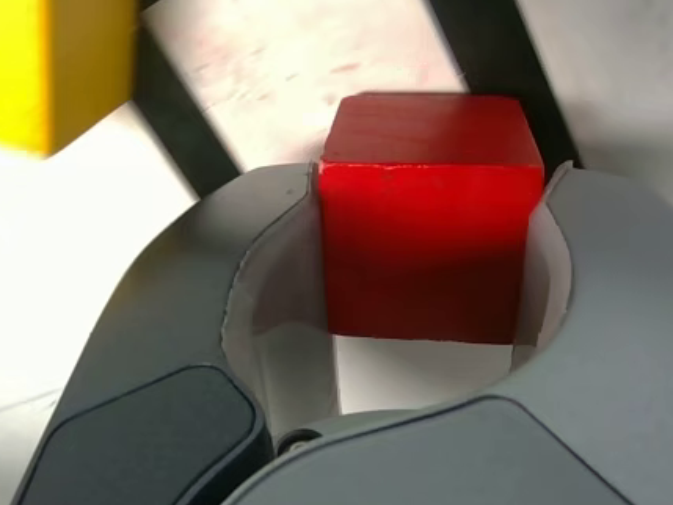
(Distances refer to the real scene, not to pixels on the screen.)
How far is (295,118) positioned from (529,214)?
7.1 centimetres

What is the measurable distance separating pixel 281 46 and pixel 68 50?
4.9 cm

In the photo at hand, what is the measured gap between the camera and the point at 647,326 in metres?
0.071

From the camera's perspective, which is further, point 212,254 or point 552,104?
point 552,104

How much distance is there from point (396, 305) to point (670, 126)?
8.0 cm

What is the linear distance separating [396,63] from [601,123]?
50 mm

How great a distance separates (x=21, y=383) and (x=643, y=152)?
22.0 cm

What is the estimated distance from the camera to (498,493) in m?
0.056

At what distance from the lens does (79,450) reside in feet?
0.222

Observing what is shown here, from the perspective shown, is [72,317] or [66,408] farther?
[72,317]

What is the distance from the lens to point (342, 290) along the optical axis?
11.8 centimetres

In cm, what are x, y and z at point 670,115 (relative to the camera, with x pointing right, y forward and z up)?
(7.7, 14.0, 3.2)

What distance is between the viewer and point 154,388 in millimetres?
74

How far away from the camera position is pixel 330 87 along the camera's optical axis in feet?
0.488

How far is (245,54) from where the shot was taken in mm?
147

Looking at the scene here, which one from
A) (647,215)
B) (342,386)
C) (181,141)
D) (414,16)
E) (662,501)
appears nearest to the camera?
(662,501)

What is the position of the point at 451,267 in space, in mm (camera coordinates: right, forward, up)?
(21, 112, -3)

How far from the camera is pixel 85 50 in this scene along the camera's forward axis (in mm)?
127

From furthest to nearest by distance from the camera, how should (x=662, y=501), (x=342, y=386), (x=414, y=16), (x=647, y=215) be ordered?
(x=342, y=386) > (x=414, y=16) > (x=647, y=215) > (x=662, y=501)

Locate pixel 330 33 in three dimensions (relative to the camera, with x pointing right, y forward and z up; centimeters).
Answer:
(-0.1, 14.2, 5.1)

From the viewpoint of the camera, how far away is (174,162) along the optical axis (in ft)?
0.547

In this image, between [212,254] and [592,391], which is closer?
[592,391]

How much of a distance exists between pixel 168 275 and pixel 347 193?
3.4 cm
